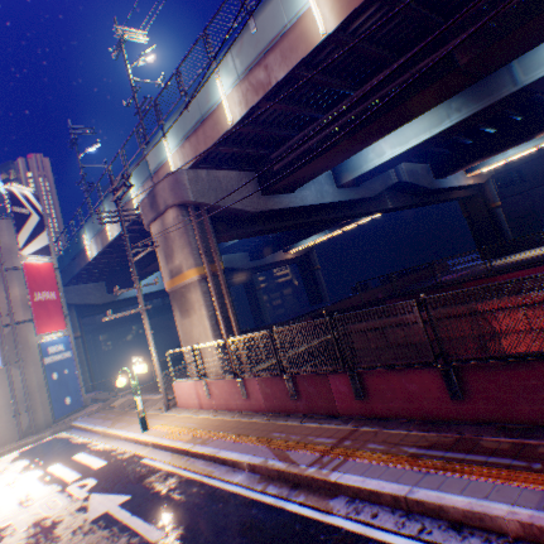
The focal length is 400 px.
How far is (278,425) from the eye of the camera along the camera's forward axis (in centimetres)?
1057

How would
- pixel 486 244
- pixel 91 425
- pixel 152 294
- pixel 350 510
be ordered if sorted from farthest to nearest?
pixel 152 294 → pixel 486 244 → pixel 91 425 → pixel 350 510

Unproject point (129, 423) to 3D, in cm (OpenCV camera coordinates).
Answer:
(-549, 577, 1722)

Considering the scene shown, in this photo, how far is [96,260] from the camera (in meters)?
31.5

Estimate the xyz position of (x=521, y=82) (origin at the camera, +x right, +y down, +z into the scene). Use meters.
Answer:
(9.69, -7.33, 14.14)

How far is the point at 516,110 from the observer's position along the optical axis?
2289 cm

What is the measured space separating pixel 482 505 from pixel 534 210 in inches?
1857

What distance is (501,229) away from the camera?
35.8 m

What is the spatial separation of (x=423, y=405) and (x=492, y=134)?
2431 centimetres

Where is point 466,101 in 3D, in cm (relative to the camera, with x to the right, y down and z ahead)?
(832, -729, 1589)

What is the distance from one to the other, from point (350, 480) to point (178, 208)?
13.2m

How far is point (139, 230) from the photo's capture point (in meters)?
26.4

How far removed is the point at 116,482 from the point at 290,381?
5058 mm

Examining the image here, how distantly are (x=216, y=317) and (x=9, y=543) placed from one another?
903 cm

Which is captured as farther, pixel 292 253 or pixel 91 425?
pixel 292 253

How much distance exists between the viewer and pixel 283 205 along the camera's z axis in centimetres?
1987

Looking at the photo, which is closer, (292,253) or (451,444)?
(451,444)

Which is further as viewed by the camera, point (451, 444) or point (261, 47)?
point (261, 47)

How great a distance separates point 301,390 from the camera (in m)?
10.6

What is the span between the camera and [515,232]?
48672mm

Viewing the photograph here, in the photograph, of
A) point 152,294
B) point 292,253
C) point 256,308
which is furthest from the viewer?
point 256,308

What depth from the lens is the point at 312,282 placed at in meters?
57.0

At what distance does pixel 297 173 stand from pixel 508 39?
938 centimetres
